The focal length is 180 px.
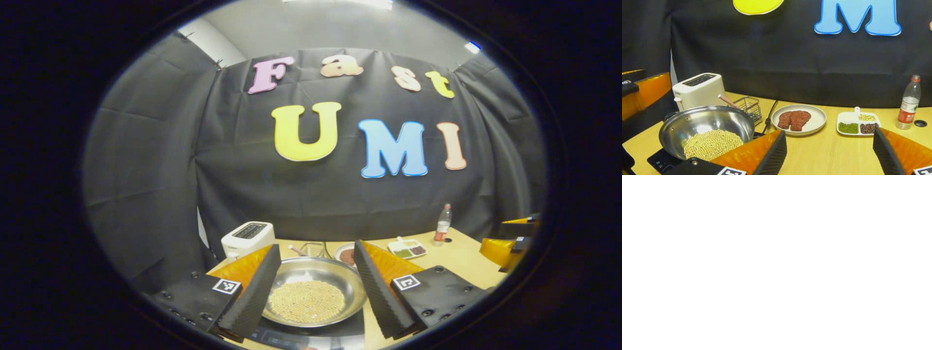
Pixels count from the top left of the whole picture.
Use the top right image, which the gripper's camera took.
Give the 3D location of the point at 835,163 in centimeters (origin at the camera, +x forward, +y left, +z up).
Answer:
(42.2, -14.1, -24.2)

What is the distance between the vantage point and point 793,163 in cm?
44.5

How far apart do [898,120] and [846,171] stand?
0.956 feet

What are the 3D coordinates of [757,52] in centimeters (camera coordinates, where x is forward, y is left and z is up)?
(77.5, 9.2, 17.5)

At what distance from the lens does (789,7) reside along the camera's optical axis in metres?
0.64

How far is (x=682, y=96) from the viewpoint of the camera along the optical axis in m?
0.56

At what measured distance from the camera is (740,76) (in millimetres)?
864

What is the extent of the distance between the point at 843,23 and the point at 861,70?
226 mm

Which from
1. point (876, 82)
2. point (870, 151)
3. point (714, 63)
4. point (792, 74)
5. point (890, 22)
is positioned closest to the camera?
point (870, 151)

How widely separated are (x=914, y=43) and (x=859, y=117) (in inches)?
15.57

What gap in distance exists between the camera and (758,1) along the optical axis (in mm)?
682

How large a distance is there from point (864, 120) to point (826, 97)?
0.681 ft

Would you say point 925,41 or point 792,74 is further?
point 792,74

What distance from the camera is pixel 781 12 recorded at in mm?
662

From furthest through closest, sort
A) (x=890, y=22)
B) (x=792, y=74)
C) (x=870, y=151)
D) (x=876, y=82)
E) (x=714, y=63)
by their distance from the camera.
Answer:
(x=714, y=63), (x=792, y=74), (x=876, y=82), (x=890, y=22), (x=870, y=151)

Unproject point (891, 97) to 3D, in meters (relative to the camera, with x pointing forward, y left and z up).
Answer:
(0.607, -0.463, -0.062)

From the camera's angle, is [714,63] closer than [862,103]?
No

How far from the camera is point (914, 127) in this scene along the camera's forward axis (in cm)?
47.1

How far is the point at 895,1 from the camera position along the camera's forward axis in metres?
0.46

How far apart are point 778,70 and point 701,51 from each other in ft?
1.56

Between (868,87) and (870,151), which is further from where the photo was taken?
(868,87)

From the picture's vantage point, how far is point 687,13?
84.3 centimetres

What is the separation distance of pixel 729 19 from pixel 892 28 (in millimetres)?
737
